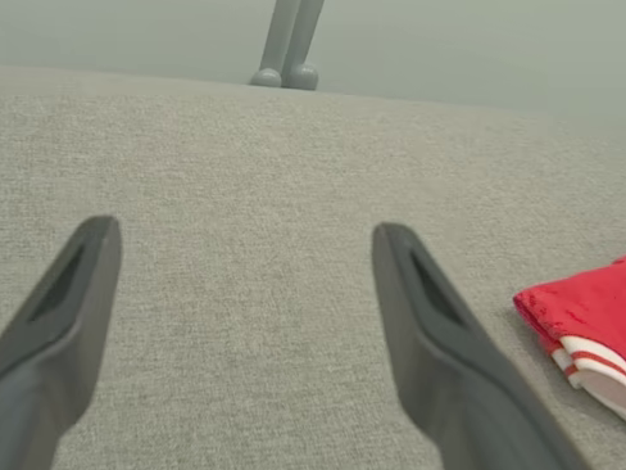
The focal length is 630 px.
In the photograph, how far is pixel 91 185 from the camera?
0.293 m

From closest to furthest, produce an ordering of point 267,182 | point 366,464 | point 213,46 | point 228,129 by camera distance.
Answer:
point 366,464, point 267,182, point 228,129, point 213,46

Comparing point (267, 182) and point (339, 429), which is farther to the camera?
point (267, 182)

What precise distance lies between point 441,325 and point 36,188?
24.6 centimetres

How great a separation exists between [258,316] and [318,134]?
0.574ft

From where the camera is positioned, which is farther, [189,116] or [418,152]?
[418,152]

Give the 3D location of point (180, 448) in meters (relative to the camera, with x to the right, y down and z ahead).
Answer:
(-0.045, 0.072, 0.208)

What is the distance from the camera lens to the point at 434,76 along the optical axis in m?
0.866

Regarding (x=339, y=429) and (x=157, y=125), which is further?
(x=157, y=125)

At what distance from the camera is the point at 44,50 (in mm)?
646

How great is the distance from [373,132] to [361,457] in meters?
0.252

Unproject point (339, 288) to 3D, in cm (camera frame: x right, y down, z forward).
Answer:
(1.1, 2.4, 28.8)

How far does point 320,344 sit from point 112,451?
9.4 cm

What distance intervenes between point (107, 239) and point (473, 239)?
0.281m

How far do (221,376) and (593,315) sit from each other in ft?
0.559

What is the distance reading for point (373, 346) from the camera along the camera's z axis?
26.7 cm

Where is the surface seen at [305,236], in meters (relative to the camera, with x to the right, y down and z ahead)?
(-0.004, 0.001, 0.309)

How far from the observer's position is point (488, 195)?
39.4 cm

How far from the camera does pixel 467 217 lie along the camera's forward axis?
367 mm

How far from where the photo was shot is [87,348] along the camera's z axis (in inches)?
3.21

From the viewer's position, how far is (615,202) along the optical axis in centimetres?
44.1

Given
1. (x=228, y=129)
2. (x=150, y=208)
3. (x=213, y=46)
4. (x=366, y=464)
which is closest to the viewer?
(x=366, y=464)

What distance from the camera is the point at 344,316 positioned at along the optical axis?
27.6 cm
